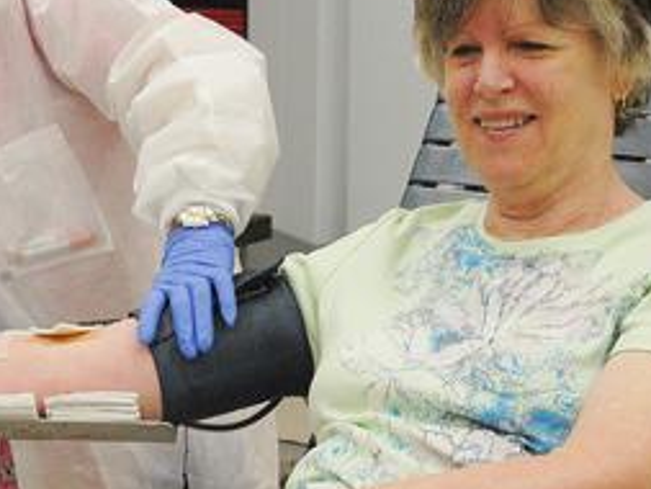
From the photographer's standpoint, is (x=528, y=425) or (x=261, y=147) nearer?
(x=528, y=425)

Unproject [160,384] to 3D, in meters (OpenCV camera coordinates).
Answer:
(-0.14, 0.12, 1.74)

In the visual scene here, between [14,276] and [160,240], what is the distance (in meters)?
0.16

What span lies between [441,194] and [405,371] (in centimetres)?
50

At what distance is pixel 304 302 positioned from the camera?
1.79m

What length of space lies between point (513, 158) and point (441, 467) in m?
0.26

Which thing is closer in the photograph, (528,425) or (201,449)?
(528,425)

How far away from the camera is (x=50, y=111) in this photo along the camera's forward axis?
211cm

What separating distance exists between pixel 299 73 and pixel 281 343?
406cm

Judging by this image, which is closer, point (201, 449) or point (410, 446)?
point (410, 446)

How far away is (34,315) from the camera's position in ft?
7.09

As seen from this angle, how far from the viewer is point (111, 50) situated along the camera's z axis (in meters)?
2.03

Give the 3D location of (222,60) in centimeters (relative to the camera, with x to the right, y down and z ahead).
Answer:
(-10, -18, 196)

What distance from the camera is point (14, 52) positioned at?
2089mm

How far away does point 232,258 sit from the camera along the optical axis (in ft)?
5.96

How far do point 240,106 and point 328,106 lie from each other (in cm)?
388

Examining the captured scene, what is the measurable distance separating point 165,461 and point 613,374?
31.6 inches

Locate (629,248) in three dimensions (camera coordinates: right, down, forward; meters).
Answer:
(0.24, 0.00, 1.66)

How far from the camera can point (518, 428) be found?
5.30 ft

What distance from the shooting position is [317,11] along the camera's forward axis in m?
5.71

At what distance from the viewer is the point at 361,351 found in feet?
5.57
